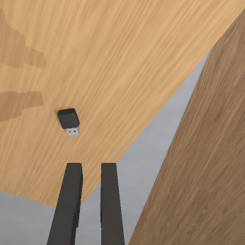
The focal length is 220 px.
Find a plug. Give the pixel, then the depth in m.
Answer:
(69,121), 0.222 m

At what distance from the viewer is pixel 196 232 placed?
1899 mm

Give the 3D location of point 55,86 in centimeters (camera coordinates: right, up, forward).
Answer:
(-6.5, 3.5, 20.5)

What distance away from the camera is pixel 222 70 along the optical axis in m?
0.974

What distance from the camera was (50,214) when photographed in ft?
1.179

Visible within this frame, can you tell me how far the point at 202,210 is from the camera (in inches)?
66.73

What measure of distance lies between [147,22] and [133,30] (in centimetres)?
1.3

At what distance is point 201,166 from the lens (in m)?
1.390

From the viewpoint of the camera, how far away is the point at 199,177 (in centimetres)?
145.3

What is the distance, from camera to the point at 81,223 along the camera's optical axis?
37.8 cm

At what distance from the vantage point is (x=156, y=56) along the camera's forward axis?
0.190 metres

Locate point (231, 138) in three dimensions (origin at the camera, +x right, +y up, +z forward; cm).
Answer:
(56.0, -7.1, 124.4)
